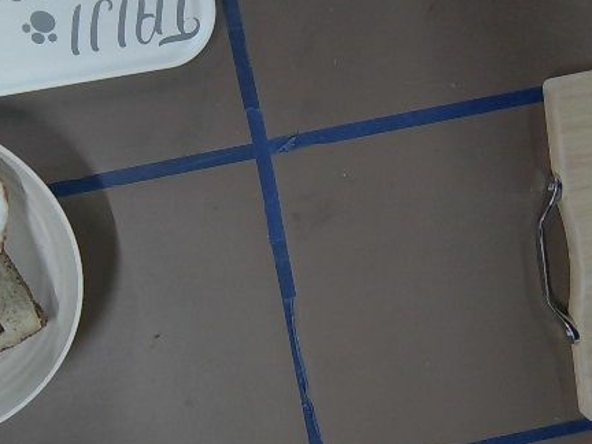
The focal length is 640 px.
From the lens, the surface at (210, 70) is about four hundred eight millimetres away.
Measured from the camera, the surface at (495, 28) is four hundred sixteen millimetres away.
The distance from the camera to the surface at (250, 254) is four hundred twenty-six millimetres.
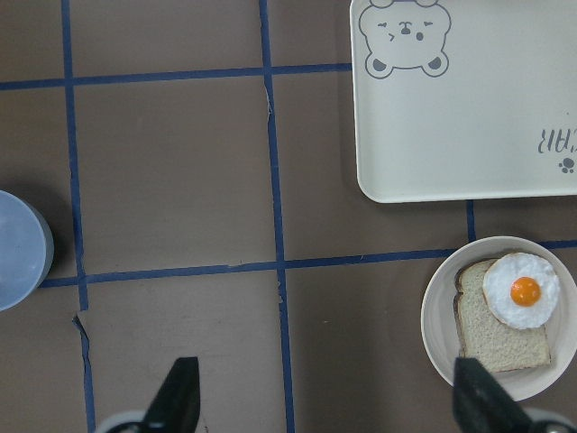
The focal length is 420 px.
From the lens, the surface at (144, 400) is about five hundred eight millimetres away.
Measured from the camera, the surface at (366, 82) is five hundred seventeen millimetres away.
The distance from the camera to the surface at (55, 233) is five hundred four millimetres.
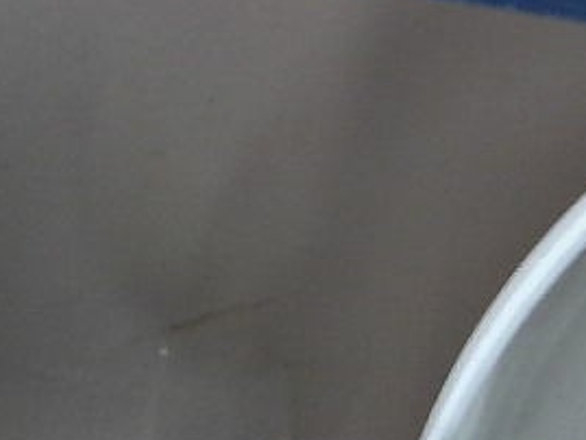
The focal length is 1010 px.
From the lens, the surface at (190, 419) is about one hundred sixty-nine millimetres away.
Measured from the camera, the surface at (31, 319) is one hundred fifty-seven millimetres away.
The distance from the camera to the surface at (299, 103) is one hundred fifty-two millimetres.
